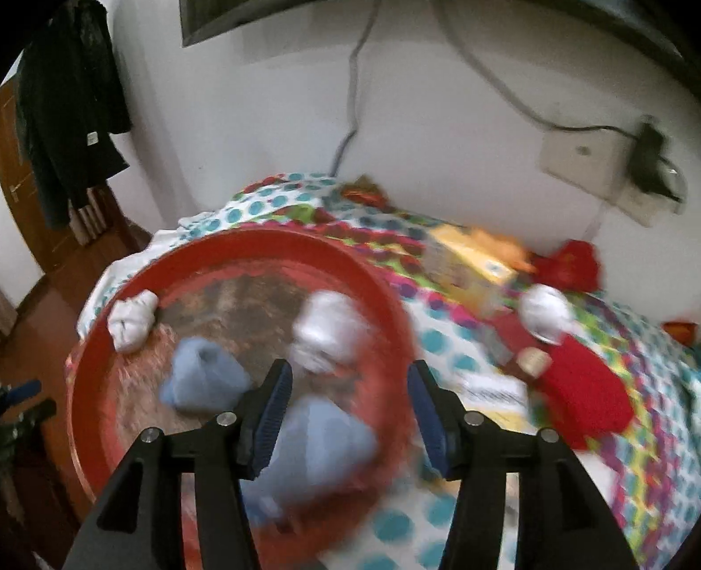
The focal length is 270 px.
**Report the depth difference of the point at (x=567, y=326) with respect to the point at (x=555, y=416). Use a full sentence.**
Seen from the camera, the point at (x=567, y=326) lies further off than the point at (x=555, y=416) by about 0.044m.

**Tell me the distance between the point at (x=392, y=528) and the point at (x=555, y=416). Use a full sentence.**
The segment joining the point at (x=392, y=528) and the point at (x=555, y=416) has a length of 0.139m.

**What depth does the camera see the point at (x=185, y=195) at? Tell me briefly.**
Measured from the camera, the point at (x=185, y=195) is 0.740m away.

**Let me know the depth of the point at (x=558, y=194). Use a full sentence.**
The camera sees the point at (x=558, y=194) at a depth of 0.235m.

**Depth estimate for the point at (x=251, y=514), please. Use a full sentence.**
The camera sees the point at (x=251, y=514) at a depth of 0.108m.

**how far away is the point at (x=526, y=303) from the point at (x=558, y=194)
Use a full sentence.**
From the point at (x=558, y=194) to the point at (x=526, y=303) it is 0.150m.

